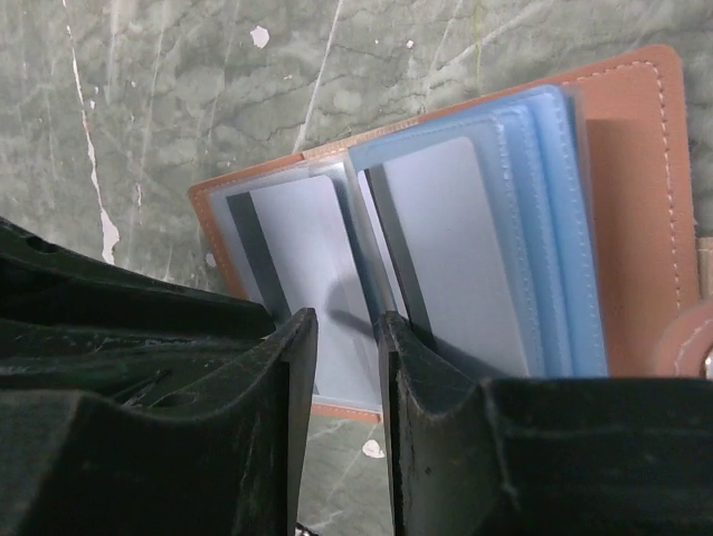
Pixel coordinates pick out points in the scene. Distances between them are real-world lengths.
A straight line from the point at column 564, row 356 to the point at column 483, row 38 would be 8.2 cm long.
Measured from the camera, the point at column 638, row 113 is 9.5 cm away.
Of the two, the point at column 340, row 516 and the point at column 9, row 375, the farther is the point at column 340, row 516.
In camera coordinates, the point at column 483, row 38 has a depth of 11.0 cm.
